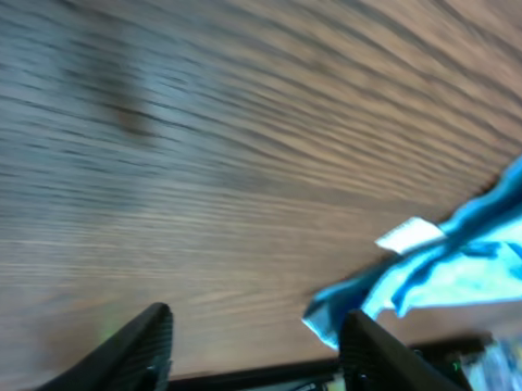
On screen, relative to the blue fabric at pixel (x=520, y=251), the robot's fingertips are lower.
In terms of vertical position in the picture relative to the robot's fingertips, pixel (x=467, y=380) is further down.
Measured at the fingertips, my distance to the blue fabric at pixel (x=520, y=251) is 17 centimeters.
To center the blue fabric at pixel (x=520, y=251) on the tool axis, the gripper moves 14 centimeters to the right and 4 centimeters down.
